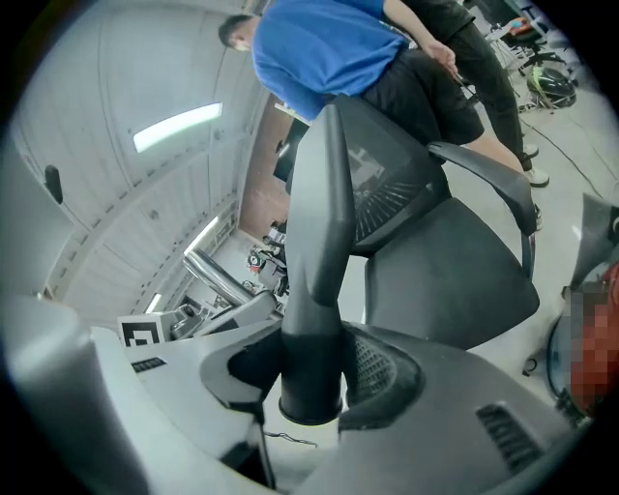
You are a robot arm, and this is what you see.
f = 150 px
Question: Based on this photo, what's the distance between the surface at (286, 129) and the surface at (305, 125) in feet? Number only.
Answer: 2.6

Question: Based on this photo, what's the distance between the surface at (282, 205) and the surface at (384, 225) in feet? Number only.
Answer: 12.8

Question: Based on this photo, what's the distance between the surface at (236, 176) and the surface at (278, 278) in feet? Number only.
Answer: 11.4

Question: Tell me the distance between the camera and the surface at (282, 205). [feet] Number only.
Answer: 13.4

